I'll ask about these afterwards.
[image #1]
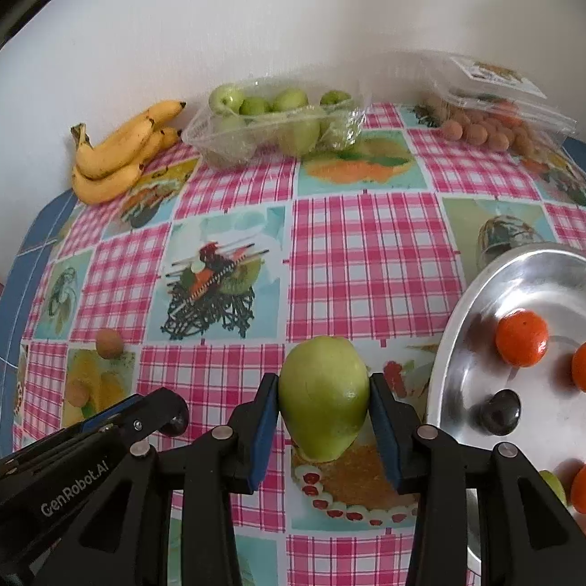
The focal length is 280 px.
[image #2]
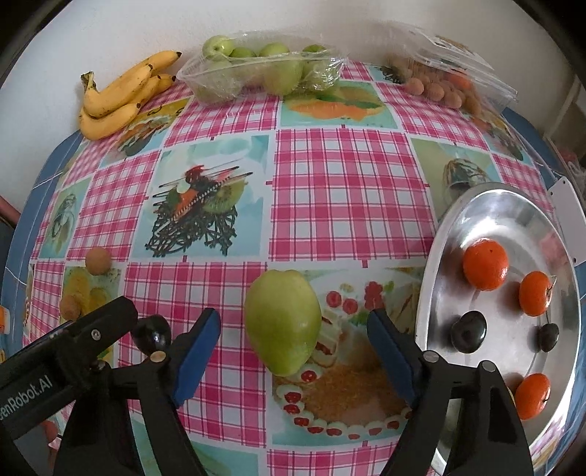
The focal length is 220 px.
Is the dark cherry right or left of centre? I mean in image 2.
Left.

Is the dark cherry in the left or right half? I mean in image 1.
Right.

